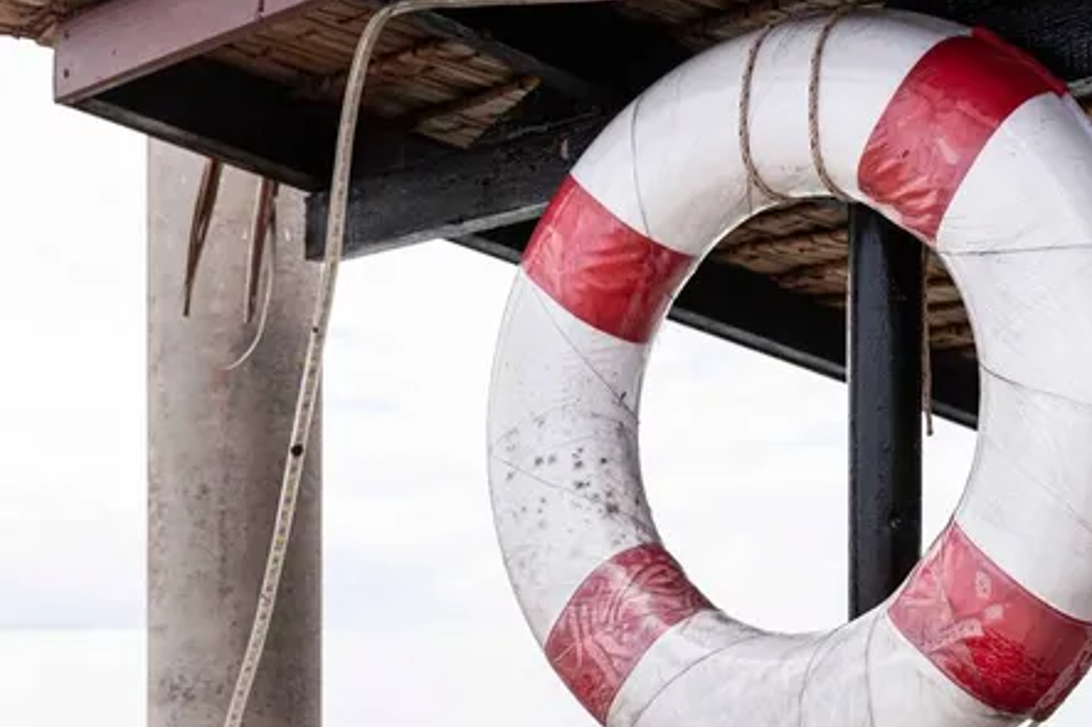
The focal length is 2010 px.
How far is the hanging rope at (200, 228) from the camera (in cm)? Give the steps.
Edge pixels: (216, 160), (181, 313)
True size ≈ 32.6 cm
Size in pixels = √((216 - 181)² + (313 - 160)²) = 157 px
Depth = focal length × true size / size in pixels = 2010 × 32.6 / 157 = 417.4 cm
